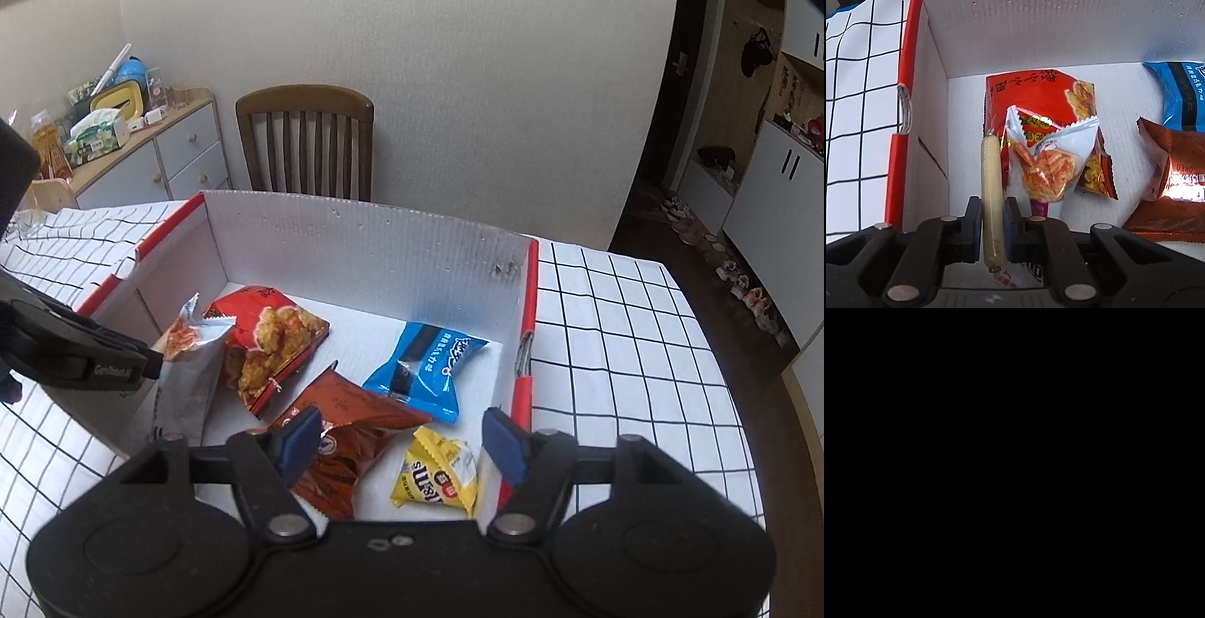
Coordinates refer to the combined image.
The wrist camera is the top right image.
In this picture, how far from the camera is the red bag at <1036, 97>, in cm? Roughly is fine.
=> 20 cm
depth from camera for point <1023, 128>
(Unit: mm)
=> 176 mm
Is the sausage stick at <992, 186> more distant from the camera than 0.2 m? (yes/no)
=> no
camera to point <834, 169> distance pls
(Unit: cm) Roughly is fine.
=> 24 cm
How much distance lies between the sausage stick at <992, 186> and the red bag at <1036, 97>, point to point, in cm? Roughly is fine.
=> 8 cm
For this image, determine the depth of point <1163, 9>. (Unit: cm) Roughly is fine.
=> 21 cm
